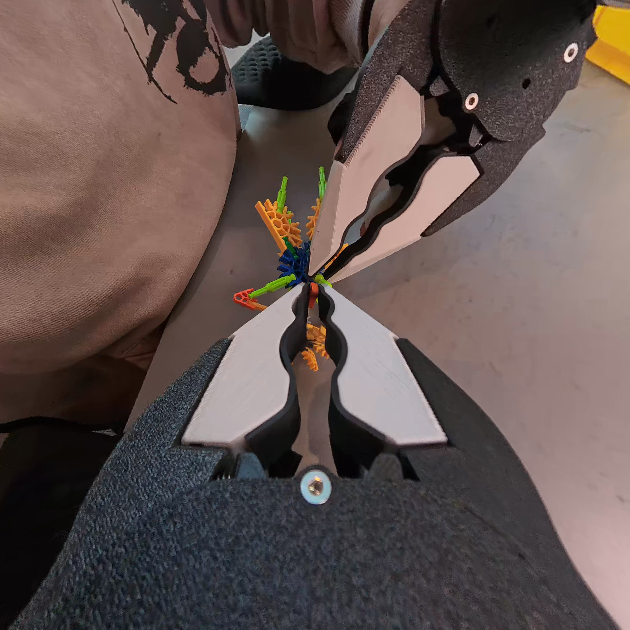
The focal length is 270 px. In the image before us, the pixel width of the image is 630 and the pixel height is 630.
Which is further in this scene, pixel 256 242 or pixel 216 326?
pixel 256 242

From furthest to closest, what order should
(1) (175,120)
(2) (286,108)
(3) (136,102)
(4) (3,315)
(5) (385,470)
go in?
(2) (286,108) → (1) (175,120) → (3) (136,102) → (4) (3,315) → (5) (385,470)

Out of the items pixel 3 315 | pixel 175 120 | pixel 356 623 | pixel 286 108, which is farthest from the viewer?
pixel 286 108

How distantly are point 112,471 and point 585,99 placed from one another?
1.336 feet

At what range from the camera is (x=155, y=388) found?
0.709ft

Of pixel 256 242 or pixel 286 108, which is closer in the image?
pixel 256 242

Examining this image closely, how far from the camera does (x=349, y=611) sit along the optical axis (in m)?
0.038

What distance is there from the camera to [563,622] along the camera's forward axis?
37 mm

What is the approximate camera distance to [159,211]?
221 mm

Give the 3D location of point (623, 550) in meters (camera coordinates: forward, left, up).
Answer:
(0.127, -0.146, -0.112)

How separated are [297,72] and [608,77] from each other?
1.023 ft

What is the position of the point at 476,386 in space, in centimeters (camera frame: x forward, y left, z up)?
(16.9, -10.1, -4.5)

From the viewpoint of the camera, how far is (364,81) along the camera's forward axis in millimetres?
114

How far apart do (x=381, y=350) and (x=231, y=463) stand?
5.6 cm

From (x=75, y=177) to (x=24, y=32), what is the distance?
0.233ft

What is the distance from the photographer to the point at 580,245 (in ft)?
0.623

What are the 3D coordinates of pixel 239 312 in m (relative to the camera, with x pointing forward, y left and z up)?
(0.229, 0.065, 0.002)

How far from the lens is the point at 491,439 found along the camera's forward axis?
0.064m

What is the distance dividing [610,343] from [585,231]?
0.085 m

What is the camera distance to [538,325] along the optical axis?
175mm

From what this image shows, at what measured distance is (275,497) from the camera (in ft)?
0.165

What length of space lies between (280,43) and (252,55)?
127 millimetres

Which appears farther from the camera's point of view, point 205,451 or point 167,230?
point 167,230
